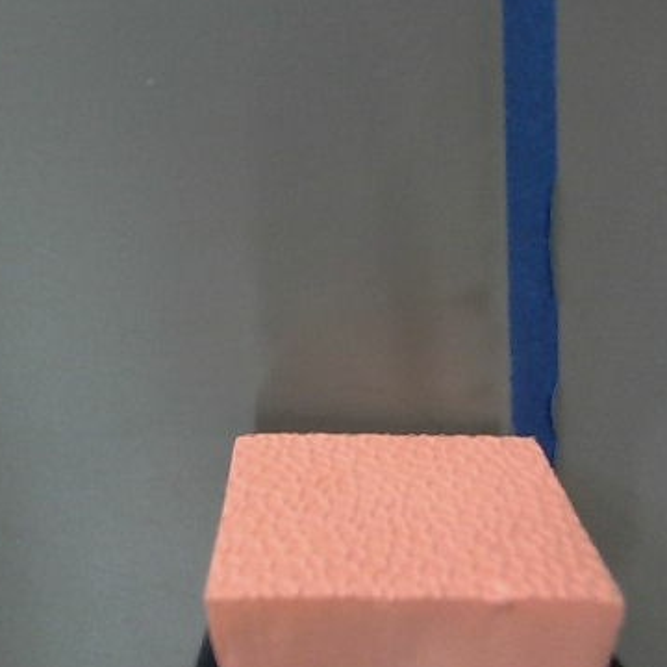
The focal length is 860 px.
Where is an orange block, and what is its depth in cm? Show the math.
Pixel: (415, 606)
Edge pixels: (208, 608), (621, 608)
Size in the image = 621 - 208 = 413 px
Physical size ≈ 5.7 cm
Distance = focal length * physical size / size in the image = 860 * 5.7 / 413 = 11.9 cm
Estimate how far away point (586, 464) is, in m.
0.179
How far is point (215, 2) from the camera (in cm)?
16.0
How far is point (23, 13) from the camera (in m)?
0.161
